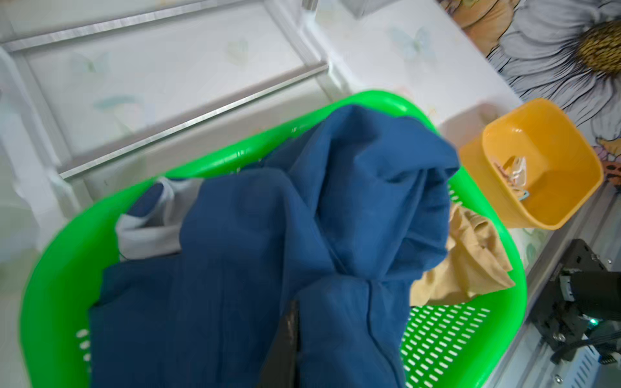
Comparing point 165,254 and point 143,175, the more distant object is point 143,175.
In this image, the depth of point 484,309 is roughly 21.9 cm.
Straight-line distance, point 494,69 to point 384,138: 64.7 cm.
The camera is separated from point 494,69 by 54.9 cm.
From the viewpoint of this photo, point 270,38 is 36.9 cm away.
